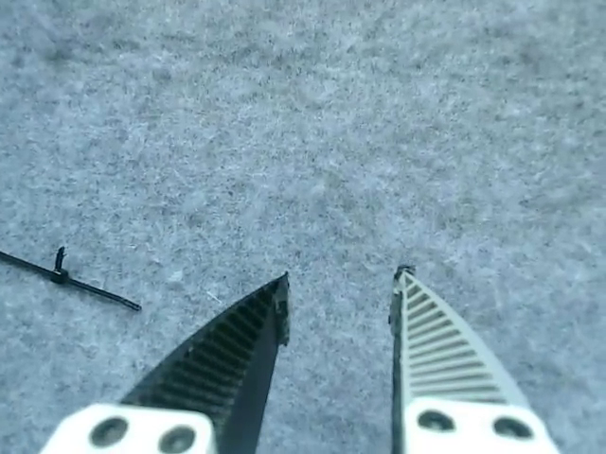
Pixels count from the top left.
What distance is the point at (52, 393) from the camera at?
164 mm.
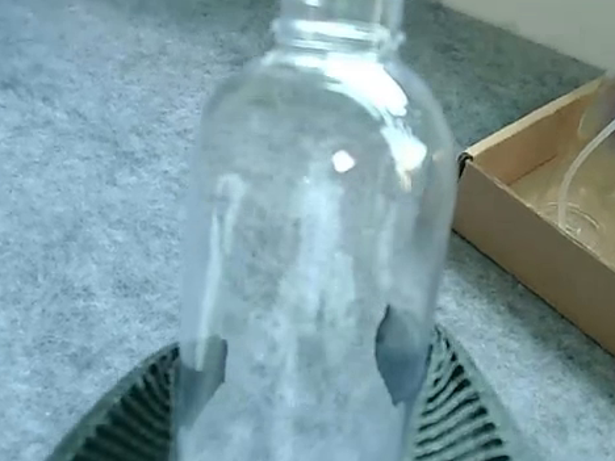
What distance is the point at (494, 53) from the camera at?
422 mm.
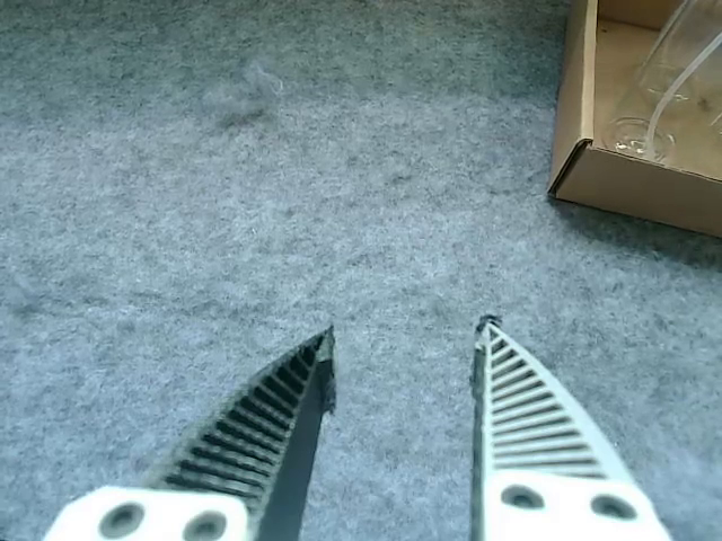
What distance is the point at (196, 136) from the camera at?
271 mm.
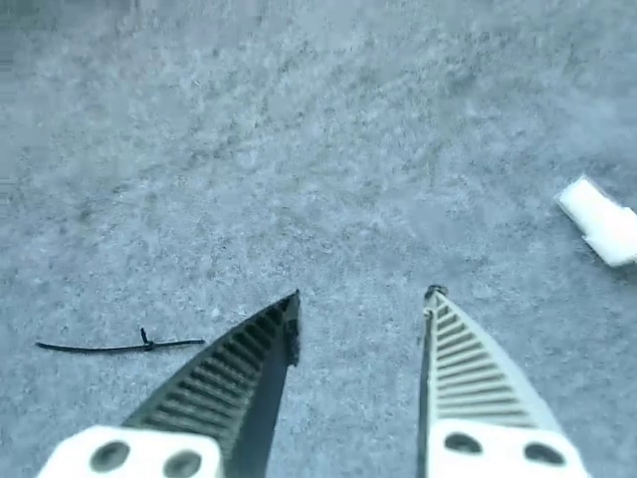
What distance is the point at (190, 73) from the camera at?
248 mm.
